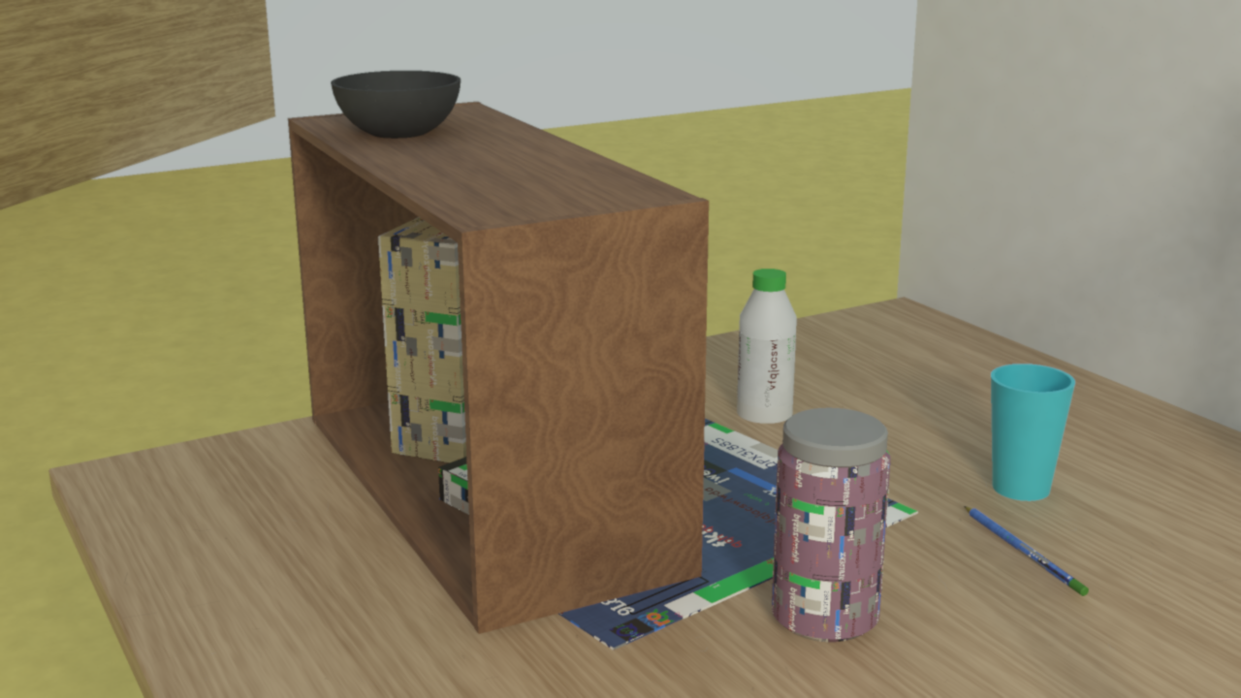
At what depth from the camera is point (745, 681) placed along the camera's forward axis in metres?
0.899

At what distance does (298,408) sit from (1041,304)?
78.24 inches

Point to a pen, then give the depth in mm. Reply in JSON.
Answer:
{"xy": [1029, 552], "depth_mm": 1047}

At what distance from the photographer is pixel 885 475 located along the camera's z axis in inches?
35.92

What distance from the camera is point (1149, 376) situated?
1349 millimetres

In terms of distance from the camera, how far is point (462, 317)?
87.6cm

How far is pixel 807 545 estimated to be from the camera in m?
0.917

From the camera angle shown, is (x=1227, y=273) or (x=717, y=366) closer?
(x=1227, y=273)

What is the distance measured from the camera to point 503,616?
0.954 m

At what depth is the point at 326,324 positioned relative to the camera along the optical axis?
4.138 feet

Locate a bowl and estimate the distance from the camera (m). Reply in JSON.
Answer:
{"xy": [397, 106], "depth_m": 1.084}

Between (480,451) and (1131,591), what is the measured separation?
474 millimetres

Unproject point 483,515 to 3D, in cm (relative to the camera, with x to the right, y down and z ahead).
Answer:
(-8.9, 10.8, 92.2)

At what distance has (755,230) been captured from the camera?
4448mm

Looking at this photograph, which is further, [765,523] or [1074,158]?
[1074,158]

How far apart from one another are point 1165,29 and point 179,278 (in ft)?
10.542

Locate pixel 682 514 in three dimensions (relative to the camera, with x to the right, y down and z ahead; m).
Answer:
(0.043, 0.116, 0.997)

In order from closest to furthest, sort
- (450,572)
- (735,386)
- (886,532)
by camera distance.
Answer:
(450,572), (886,532), (735,386)

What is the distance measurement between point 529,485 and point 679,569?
0.146m
